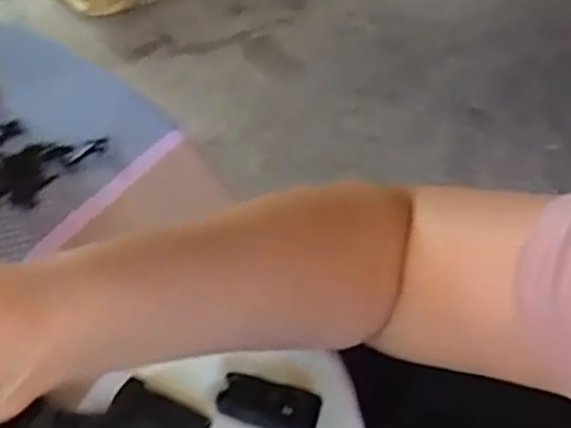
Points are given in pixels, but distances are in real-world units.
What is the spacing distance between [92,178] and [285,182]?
4.598 ft

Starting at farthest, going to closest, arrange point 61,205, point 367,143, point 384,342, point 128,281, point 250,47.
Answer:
point 250,47 → point 367,143 → point 61,205 → point 384,342 → point 128,281

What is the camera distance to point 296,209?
31.8 centimetres

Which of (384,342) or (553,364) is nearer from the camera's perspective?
(553,364)

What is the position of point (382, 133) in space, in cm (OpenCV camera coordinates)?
(23.2, -19.3, 165.5)

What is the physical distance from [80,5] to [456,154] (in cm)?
110.5

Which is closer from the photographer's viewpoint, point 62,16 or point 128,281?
point 128,281

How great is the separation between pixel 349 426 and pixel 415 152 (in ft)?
4.52

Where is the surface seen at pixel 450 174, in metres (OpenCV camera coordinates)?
(0.398, -0.095, 1.671)

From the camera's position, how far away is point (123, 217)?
0.42 meters

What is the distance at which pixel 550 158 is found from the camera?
160.4 cm

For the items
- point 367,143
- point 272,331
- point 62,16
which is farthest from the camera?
point 62,16

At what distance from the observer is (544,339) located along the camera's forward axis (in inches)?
11.26

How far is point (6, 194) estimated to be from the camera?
424 millimetres

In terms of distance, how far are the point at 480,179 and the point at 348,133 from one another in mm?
339

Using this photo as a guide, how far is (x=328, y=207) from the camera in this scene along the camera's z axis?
0.34m

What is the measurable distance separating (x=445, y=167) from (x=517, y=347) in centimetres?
140.7

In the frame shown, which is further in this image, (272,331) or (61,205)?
(61,205)

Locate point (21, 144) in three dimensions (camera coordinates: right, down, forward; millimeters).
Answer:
(-173, -45, 461)

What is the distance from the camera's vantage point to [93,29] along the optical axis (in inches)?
77.07

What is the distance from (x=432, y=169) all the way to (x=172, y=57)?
2.371 ft

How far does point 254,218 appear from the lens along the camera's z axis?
0.984ft

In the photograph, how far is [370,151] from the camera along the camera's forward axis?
164.6cm
